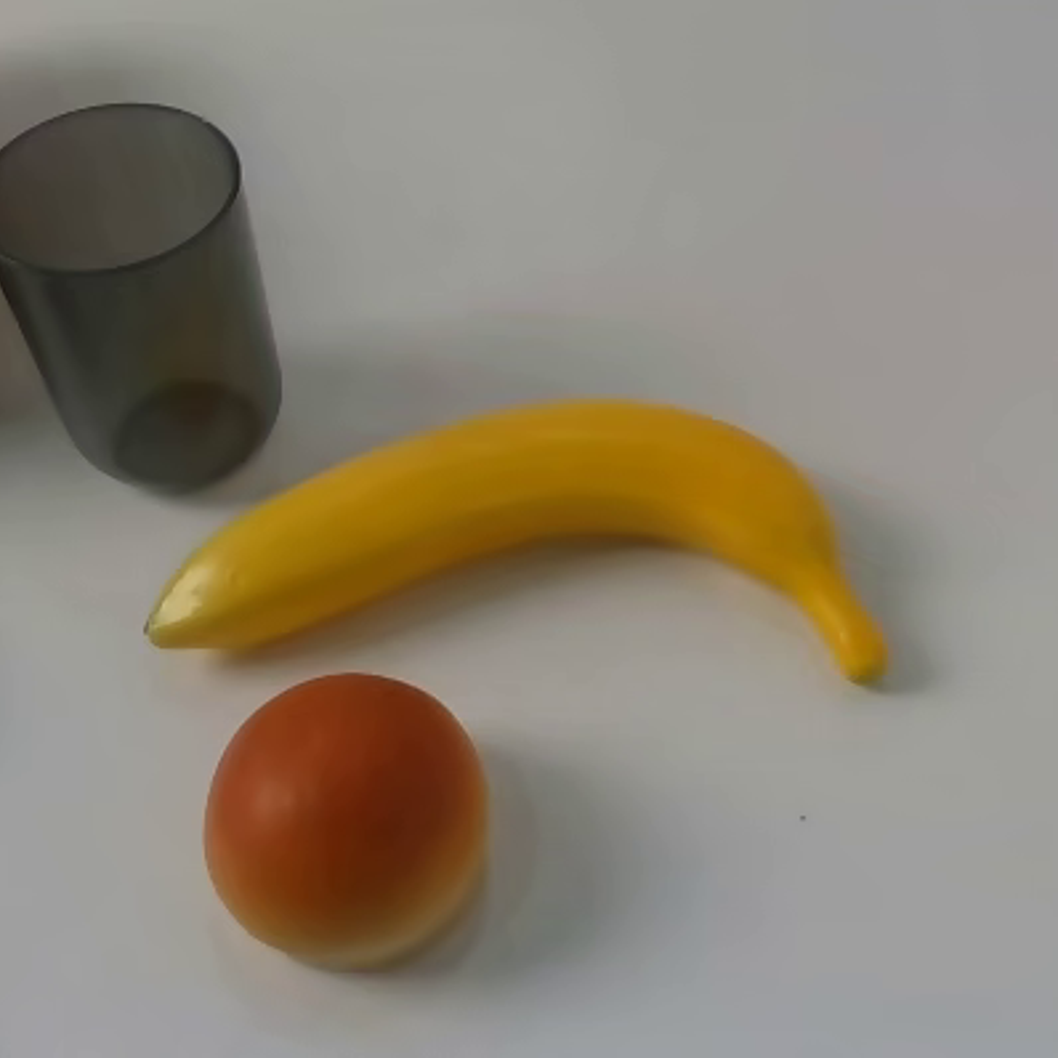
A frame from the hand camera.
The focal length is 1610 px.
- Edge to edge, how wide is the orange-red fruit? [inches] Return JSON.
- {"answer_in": 2.5}
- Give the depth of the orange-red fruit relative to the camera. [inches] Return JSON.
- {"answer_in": 14.0}
